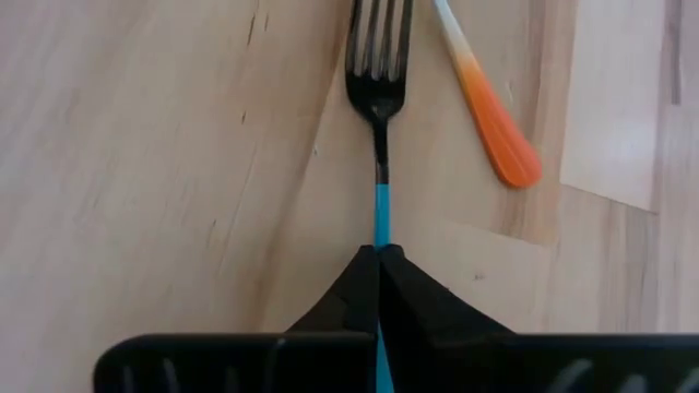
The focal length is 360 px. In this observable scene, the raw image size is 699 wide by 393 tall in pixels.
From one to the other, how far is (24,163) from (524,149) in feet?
0.54

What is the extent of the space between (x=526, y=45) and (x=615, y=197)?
0.07 meters

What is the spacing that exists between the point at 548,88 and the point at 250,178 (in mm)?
122

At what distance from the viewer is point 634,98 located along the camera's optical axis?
149 millimetres

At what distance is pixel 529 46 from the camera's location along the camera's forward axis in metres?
0.14

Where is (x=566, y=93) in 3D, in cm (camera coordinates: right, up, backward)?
(8.9, 4.3, -14.3)

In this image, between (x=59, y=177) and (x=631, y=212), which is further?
(x=631, y=212)

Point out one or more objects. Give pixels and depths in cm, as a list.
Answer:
- table (164, 164): 11.1 cm
- fork (380, 98): 12.5 cm

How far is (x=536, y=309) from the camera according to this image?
12.4 cm

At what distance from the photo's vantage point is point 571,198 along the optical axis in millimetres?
135

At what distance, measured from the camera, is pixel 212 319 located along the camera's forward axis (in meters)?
0.10

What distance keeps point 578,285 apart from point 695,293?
0.05 m

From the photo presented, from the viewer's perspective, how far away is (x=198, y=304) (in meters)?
0.10

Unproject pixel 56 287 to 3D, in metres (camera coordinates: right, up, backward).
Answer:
(-0.082, -0.025, -0.099)

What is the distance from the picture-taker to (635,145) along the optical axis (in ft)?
0.47

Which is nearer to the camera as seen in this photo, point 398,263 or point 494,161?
point 398,263

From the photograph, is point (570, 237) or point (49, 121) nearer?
point (49, 121)

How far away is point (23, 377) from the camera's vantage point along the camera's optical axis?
0.309 ft
